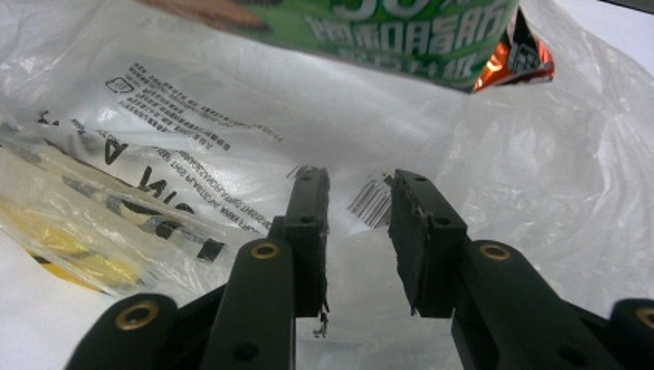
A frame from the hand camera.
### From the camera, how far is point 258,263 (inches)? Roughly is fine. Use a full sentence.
The range from the camera to point 258,263 is 3 in.

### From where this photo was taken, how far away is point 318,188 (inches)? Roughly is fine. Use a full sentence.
The camera is separated from point 318,188 by 4 in.

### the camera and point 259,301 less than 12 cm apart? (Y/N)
Y.

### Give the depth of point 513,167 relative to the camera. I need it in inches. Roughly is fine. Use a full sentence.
Point 513,167 appears at a camera distance of 8 in.

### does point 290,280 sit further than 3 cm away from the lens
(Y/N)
Y.

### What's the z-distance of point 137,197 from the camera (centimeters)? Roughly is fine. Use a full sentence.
Point 137,197 lies at roughly 16 cm from the camera.

